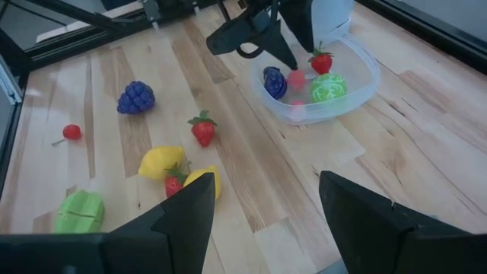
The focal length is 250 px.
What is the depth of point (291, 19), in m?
0.318
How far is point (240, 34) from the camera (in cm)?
25.5
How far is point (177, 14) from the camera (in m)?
0.593
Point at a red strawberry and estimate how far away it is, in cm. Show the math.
Position in the image: (203, 124)
Endpoints: (196, 117), (212, 139)
Apparent size = sqrt((212 - 196)^2 + (139 - 117)^2) = 27 px
True size: about 3.8 cm
Distance = focal length * true size / apparent size = 250 * 3.8 / 27 = 35.2 cm
